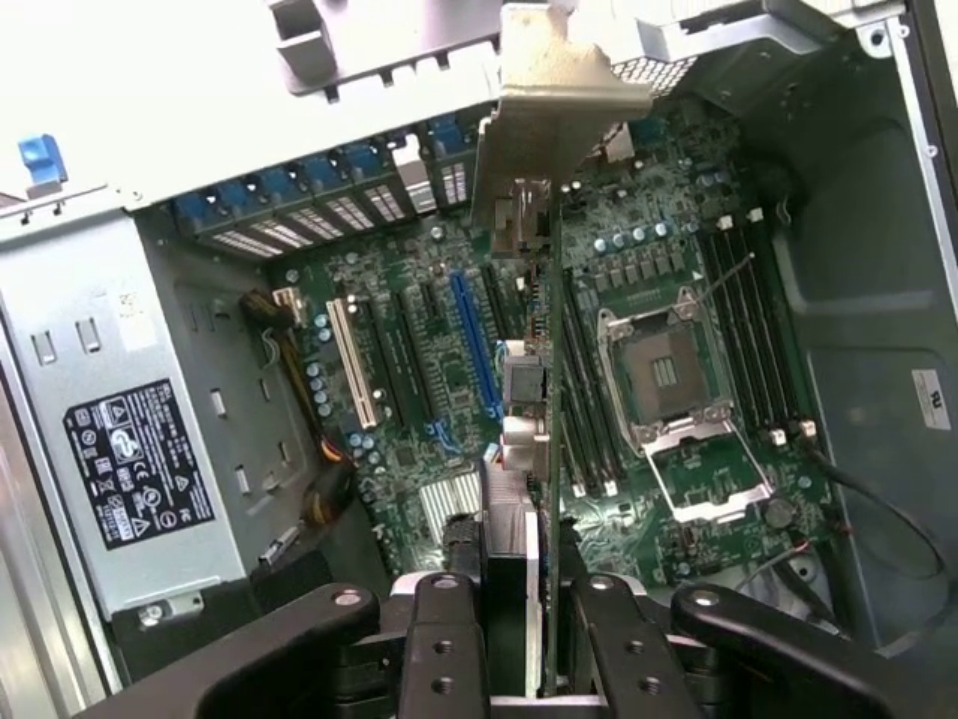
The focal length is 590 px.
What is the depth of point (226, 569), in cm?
25.4
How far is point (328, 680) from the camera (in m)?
0.095
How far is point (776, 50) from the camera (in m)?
0.259
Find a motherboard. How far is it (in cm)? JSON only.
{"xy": [677, 330], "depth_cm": 38.9}
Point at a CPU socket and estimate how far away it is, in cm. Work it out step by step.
Pixel: (669, 396)
Endpoints: (643, 313), (718, 522)
Size in pixels = √((718 − 643)² + (522 − 313)²) = 222 px
Real size ≈ 13.7 cm
Distance from the camera = focal length × real size / size in pixels = 590 × 13.7 / 222 = 36.4 cm
